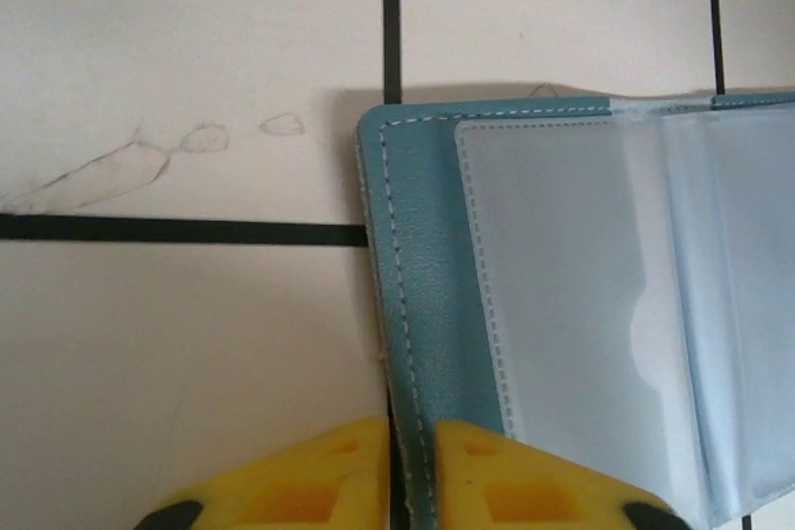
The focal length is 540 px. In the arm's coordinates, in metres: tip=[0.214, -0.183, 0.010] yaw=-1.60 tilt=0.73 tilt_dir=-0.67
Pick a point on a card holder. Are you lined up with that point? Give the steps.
Card holder: pixel (609, 274)
Spot straight below the gripper: (409, 447)
Error right in the image: about 0.048 m
Error up in the image: about 0.031 m
Image right, in the arm's axes = (cos(yaw), sin(yaw)) = (cos(-1.60), sin(-1.60)) = (-0.029, -1.000)
Image up, in the arm's axes = (-sin(yaw), cos(yaw)) = (1.000, -0.029)
Move = error right * image right + error up * image up = 0.048 * (-0.029, -1.000) + 0.031 * (1.000, -0.029) = (0.030, -0.049) m
Target = tip + move = (0.214, -0.183) + (0.030, -0.049) = (0.244, -0.232) m
Length of the move = sqrt(0.030^2 + (-0.049)^2) = 0.057 m
Lined up (within 0.02 m)? 0.057 >= 0.02, so no
